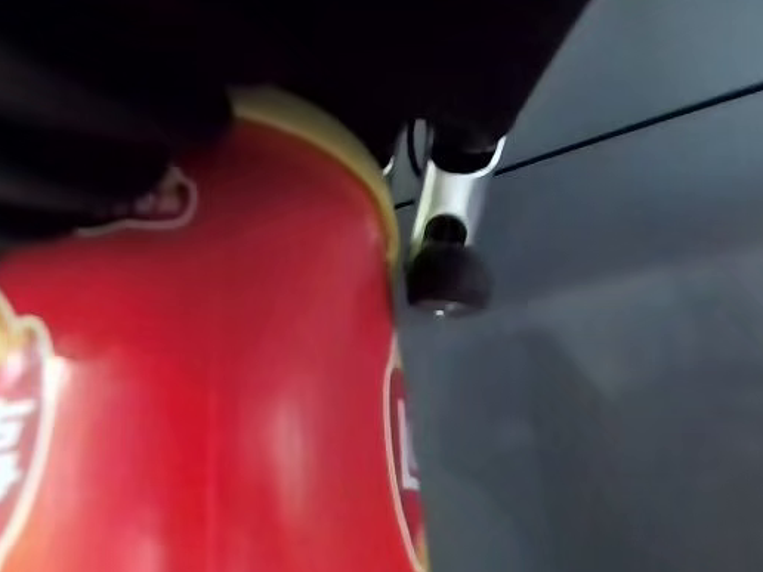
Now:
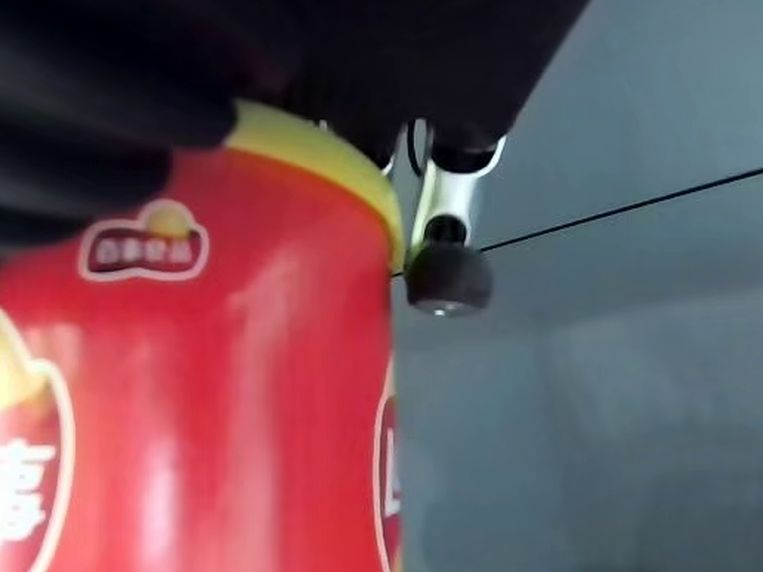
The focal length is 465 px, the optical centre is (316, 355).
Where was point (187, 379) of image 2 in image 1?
moved
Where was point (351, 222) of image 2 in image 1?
moved
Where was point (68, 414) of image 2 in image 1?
moved
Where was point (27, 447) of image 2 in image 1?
moved
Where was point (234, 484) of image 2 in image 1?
moved
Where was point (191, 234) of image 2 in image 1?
moved
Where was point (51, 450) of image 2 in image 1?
moved
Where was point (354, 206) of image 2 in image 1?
moved
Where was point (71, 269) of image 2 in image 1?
moved
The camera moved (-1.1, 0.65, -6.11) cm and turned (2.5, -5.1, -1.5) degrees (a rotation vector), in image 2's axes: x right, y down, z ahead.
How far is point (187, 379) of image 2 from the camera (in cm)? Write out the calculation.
Same point in image 1: it moved, so can't triangulate
Depth ~ 5.5 cm
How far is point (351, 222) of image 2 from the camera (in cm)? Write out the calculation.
Same point in image 1: it moved, so can't triangulate
Depth ~ 6.7 cm
